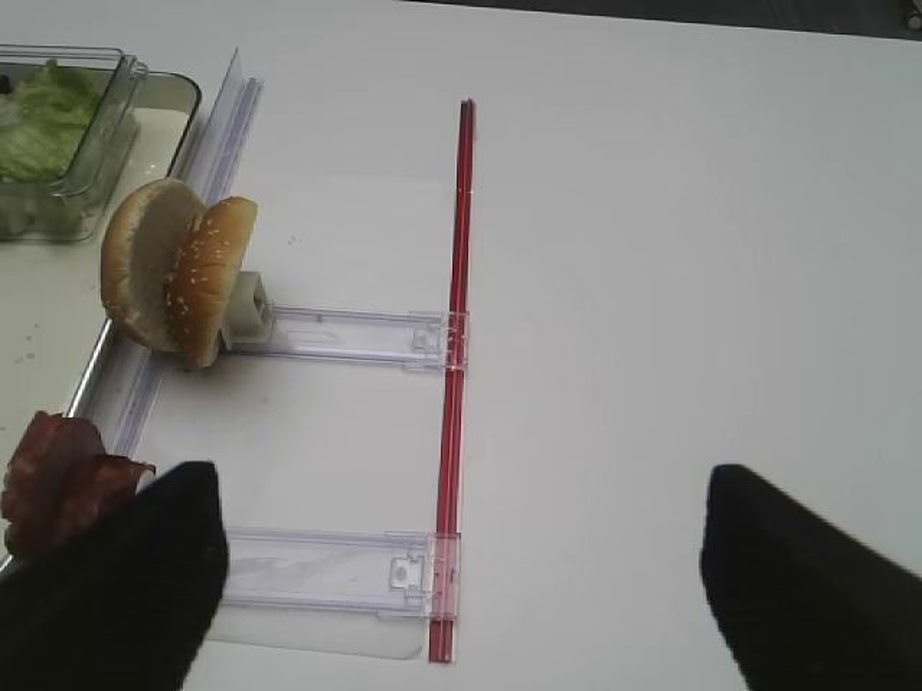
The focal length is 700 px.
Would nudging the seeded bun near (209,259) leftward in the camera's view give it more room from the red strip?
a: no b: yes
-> b
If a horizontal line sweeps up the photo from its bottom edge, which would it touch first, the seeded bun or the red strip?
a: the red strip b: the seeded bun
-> a
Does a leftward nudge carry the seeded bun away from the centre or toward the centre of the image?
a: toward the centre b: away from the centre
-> b
